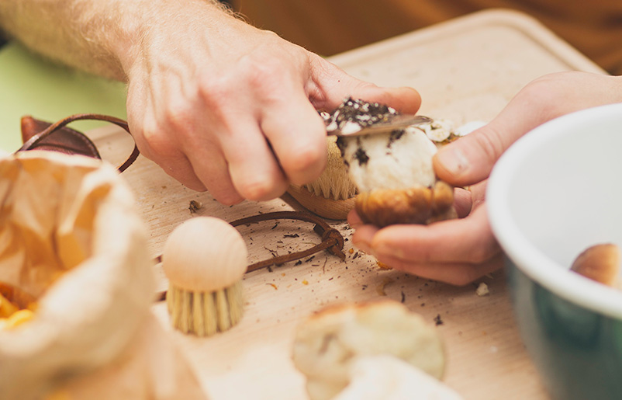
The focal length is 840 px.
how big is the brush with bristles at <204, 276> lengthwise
7.1 cm
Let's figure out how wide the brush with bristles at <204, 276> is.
4.6 cm
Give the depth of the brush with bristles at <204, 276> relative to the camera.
49.4 cm
